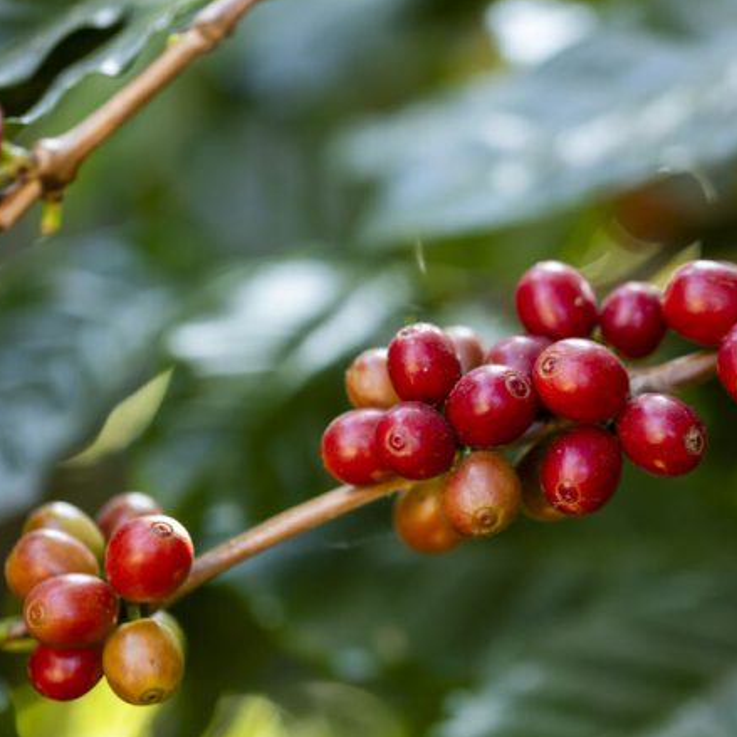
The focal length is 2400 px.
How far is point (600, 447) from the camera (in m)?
0.32
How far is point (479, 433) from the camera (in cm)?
32.0
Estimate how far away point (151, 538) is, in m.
0.33
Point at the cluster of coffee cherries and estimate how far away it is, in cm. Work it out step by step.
Pixel: (101, 595)
Edges: (83, 511), (114, 694)
Apparent size = √((114 - 83)² + (694 - 511)²) = 186 px
Physical size ≈ 2.5 cm
Depth = focal length · physical size / apparent size = 2400 · 2.5 / 186 = 32.3 cm
